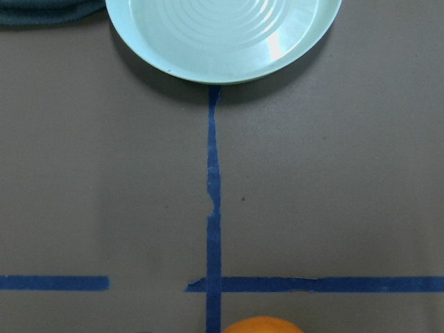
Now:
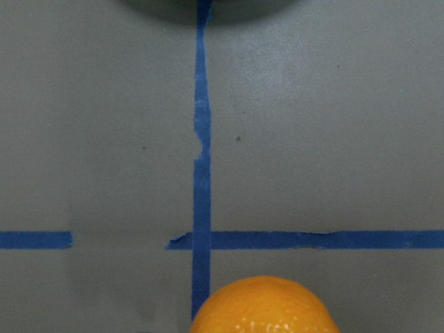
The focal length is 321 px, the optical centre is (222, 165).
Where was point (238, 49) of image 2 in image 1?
[242, 124]
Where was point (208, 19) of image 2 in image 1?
[218, 100]
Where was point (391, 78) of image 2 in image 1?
[369, 147]
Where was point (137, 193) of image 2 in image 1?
[161, 245]
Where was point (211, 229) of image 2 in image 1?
[222, 275]
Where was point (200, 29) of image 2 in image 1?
[211, 108]
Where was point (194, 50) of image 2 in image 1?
[207, 126]
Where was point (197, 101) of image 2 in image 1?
[209, 168]
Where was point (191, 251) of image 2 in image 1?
[205, 293]
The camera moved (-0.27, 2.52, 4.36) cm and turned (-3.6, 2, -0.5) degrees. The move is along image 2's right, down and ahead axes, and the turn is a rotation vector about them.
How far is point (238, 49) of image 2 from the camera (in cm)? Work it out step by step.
Match in image 1: (242, 124)
Lens distortion: small
Corrected for the turn = (242, 124) rotated by (3.6, -2, 0.5) degrees = (231, 104)
Shift in y = 104 - 49 = 55 px
Pixels from centre = 104 - 165 = -61 px
Depth = (focal length × move down - pixels from centre × move ahead) / shift = (321 × 2.52 - (-61) × 4.36) / 55 = (808.92 - (-265.96)) / 55 = 1074.88 / 55 = 19.5 cm
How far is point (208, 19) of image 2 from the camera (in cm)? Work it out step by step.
Match in image 1: (218, 100)
Lens distortion: small
Corrected for the turn = (218, 100) rotated by (3.6, -2, 0.5) degrees = (207, 79)
Shift in y = 79 - 19 = 60 px
Pixels from centre = 79 - 165 = -86 px
Depth = (focal length × move down - pixels from centre × move ahead) / shift = (321 × 2.52 - (-86) × 4.36) / 60 = (808.92 - (-374.96)) / 60 = 1183.88 / 60 = 19.7 cm
